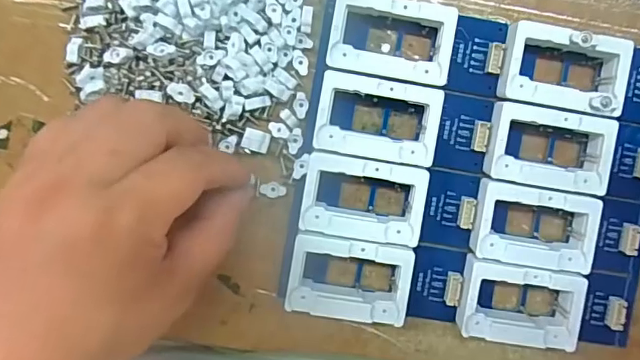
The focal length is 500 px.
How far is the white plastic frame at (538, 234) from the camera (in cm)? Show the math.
Edges: (475, 217), (597, 238)
True size ≈ 6.5 cm
Size in the image = √((597 - 475)² + (238 - 217)²) = 124 px
Distance = focal length · true size / size in the image = 500 · 6.5 / 124 = 26.2 cm
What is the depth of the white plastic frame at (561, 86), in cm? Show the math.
Edges: (505, 58), (628, 80)
True size ≈ 6.5 cm
Size in the image = √((628 - 505)² + (80 - 58)²) = 125 px
Distance = focal length · true size / size in the image = 500 · 6.5 / 125 = 26.0 cm
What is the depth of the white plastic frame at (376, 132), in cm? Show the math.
Edges: (316, 108), (439, 129)
True size ≈ 6.4 cm
Size in the image = √((439 - 316)² + (129 - 108)²) = 125 px
Distance = focal length · true size / size in the image = 500 · 6.4 / 125 = 25.6 cm
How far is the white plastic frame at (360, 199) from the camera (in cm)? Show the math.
Edges: (303, 190), (424, 210)
True size ≈ 6.3 cm
Size in the image = √((424 - 303)² + (210 - 190)²) = 123 px
Distance = focal length · true size / size in the image = 500 · 6.3 / 123 = 25.6 cm
